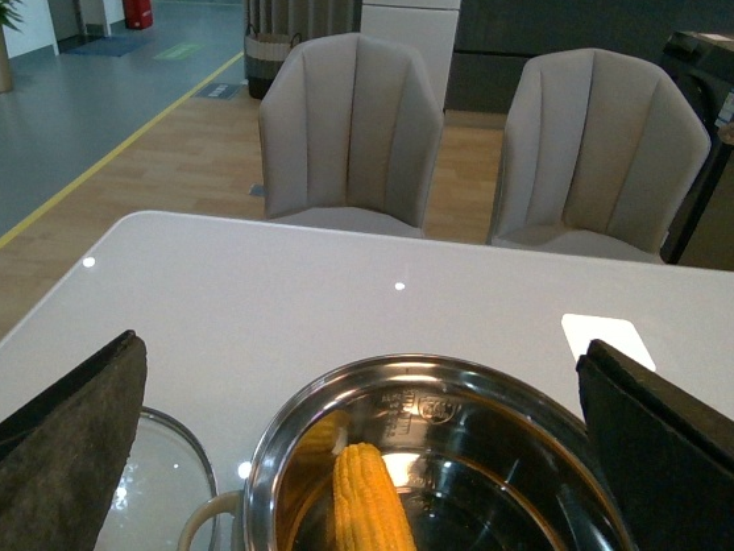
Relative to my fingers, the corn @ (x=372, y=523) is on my right.
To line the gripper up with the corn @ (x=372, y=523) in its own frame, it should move 2.6 centimetres to the right and 22.2 centimetres down.
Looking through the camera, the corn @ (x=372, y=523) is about 30.0 centimetres away.
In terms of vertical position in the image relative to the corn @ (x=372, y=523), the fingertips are further up.
